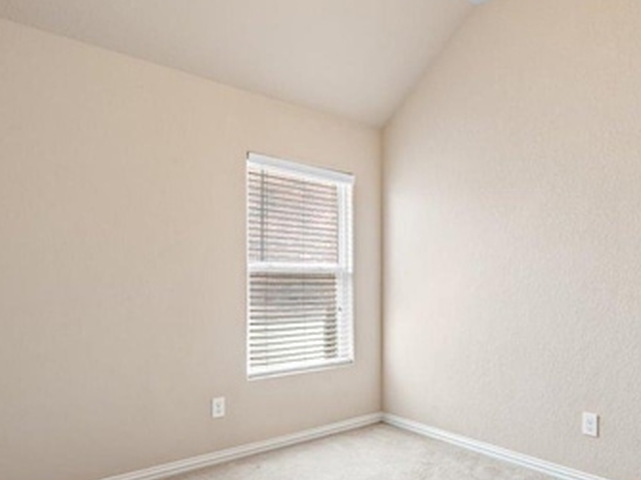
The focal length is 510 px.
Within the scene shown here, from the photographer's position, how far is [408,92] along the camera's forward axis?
12.5 feet

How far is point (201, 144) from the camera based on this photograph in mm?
3215

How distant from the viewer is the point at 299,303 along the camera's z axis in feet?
11.9

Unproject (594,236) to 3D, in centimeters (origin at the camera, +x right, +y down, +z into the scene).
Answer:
(148, -2, 260)

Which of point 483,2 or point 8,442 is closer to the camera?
point 8,442

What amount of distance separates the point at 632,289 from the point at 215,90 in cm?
260

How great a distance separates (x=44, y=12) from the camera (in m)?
2.72

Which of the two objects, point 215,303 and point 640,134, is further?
point 215,303

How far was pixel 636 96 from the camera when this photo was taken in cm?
248

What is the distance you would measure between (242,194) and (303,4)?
3.73 ft

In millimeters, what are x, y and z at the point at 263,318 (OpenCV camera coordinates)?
(-359, 536, 3464)

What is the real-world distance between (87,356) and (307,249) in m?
1.53

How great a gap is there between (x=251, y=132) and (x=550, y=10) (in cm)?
190

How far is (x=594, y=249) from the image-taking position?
259cm

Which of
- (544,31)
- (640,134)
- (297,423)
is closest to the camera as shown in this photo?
(640,134)

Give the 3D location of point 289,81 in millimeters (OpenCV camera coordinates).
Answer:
(-162, -983, 3433)

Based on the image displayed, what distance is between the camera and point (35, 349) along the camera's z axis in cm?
264

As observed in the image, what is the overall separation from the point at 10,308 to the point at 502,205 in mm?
2664

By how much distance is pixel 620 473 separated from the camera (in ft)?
7.73

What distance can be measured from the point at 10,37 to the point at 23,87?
222 millimetres

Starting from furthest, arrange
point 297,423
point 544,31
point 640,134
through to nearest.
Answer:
point 297,423
point 544,31
point 640,134

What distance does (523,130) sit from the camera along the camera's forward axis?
9.90ft
